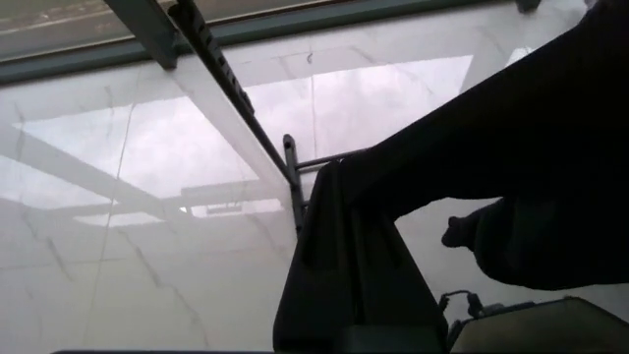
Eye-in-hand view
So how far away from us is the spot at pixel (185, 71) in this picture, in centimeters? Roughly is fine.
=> 139 cm.
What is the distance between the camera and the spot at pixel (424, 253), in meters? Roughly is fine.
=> 0.97 m.
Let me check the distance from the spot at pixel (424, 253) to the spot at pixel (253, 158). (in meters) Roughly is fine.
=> 0.67 m.
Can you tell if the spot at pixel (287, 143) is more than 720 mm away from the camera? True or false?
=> True.
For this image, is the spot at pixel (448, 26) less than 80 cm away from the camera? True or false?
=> False.
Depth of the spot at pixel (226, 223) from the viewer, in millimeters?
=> 1100 mm.
